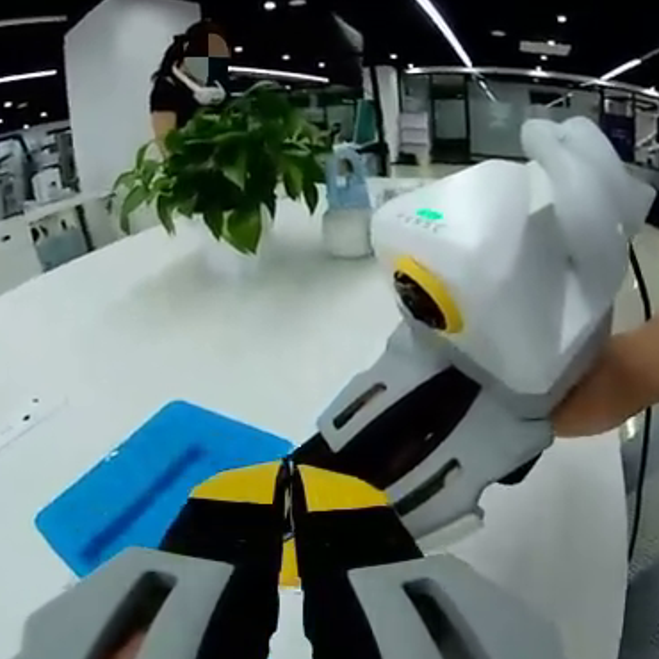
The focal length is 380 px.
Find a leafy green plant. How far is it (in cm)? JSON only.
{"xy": [223, 166], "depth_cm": 53.4}
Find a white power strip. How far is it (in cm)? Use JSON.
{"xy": [36, 408], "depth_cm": 36.5}
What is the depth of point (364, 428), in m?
0.138
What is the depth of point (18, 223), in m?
2.029
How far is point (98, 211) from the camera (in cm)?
302.2
